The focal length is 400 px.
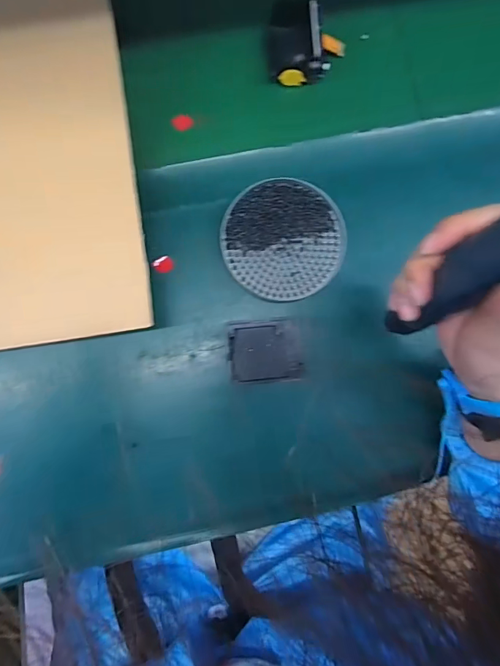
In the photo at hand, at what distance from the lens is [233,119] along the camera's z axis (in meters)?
0.421

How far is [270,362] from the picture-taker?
1.317 feet

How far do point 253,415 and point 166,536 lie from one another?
0.551 ft

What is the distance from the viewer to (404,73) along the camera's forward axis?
0.421m

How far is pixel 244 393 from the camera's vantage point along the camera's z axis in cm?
48.5

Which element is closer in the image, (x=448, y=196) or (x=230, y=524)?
(x=448, y=196)

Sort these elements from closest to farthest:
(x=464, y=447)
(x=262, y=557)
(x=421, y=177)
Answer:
(x=464, y=447), (x=421, y=177), (x=262, y=557)

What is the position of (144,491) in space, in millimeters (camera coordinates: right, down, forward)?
(-120, 181, 458)

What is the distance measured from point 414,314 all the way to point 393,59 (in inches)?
12.29

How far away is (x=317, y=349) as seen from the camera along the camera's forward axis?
45.8 centimetres

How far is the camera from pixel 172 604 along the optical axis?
17.10 inches

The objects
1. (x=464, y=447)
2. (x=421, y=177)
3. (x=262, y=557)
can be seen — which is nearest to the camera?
(x=464, y=447)

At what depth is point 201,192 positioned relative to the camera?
0.383m

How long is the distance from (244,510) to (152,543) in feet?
0.358

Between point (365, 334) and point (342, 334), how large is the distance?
0.025 meters

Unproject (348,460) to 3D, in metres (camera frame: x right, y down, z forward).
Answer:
(0.111, 0.143, 0.452)

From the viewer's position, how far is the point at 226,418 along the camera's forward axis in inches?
19.19

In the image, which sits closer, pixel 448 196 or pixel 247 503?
pixel 448 196

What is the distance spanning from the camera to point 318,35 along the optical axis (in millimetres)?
385

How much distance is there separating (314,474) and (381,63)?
45.3cm

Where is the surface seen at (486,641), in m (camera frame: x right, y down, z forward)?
(0.204, 0.267, 0.347)

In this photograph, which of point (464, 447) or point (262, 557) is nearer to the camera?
point (464, 447)

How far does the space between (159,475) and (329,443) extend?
20.0cm
